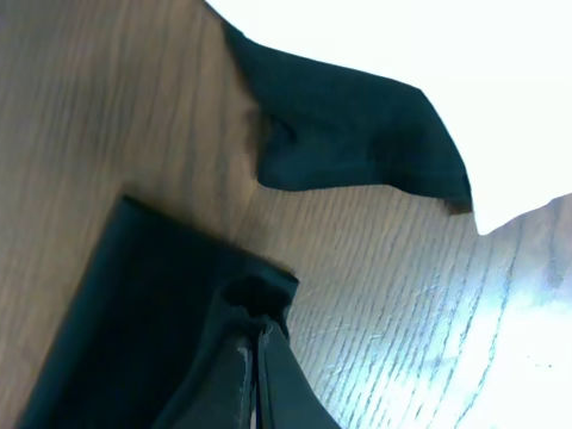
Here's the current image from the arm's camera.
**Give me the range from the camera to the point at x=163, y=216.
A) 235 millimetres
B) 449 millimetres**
A

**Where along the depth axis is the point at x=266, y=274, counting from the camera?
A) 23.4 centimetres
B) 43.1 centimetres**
A

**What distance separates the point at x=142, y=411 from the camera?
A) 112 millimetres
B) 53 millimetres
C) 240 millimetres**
C

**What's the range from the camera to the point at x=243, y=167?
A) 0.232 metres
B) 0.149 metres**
A

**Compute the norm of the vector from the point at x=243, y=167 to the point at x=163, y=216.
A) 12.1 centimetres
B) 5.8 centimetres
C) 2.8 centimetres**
B

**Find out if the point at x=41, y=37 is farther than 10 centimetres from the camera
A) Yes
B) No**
A

